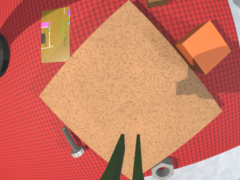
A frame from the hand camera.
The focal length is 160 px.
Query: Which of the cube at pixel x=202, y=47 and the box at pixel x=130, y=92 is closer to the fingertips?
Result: Of the two candidates, the box at pixel x=130, y=92 and the cube at pixel x=202, y=47, the one nearest the TCP is the box.
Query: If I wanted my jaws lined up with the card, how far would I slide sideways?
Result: Centering the tool tip on the card calls for a sideways translation of 127 millimeters left.
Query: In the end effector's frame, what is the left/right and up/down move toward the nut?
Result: Depth aside, aligning with the nut needs a move of 47 millimeters right and 143 millimeters down.
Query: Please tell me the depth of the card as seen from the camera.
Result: Seen from the camera, the card lies at a depth of 214 millimeters.
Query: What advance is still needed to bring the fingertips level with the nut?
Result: The along-axis distance from the fingertips to the nut works out to 115 millimeters.
